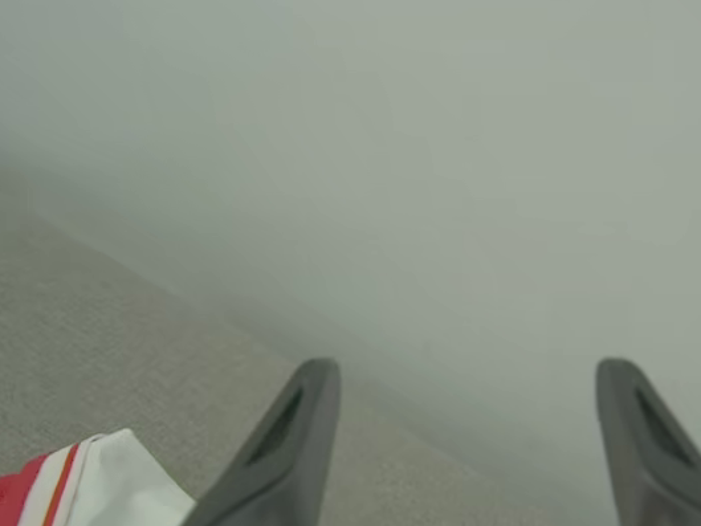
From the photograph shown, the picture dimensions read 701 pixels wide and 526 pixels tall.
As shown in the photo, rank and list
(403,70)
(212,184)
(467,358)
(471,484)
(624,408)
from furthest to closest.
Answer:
(212,184) > (467,358) > (403,70) > (471,484) > (624,408)

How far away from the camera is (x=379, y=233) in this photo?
1.874 ft

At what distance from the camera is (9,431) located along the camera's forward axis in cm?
33.7

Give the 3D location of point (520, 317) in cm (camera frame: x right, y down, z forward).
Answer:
(14.2, 4.5, 53.0)

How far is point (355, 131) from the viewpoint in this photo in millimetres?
549

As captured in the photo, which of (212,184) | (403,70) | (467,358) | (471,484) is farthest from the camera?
(212,184)

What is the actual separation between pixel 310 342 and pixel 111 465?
0.352 m

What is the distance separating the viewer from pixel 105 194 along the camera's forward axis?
2.373 ft

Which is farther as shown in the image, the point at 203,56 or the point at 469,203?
the point at 203,56

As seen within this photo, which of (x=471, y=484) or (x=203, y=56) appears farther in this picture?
(x=203, y=56)

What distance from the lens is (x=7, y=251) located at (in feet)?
1.538

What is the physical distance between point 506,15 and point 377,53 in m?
0.106

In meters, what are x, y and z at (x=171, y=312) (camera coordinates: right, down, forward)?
(-0.120, 0.034, 0.464)

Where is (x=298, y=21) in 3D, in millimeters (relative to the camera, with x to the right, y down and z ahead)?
(-38, -188, 542)

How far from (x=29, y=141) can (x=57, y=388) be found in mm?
464

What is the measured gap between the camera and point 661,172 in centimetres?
43.6

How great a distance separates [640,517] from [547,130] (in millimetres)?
428

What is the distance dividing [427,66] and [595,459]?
0.361 meters

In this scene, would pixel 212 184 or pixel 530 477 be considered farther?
pixel 212 184

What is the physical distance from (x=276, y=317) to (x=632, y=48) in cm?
40.8

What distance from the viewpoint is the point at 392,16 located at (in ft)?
1.646

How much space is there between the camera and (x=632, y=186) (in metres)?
0.450

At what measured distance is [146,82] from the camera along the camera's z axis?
64.2cm
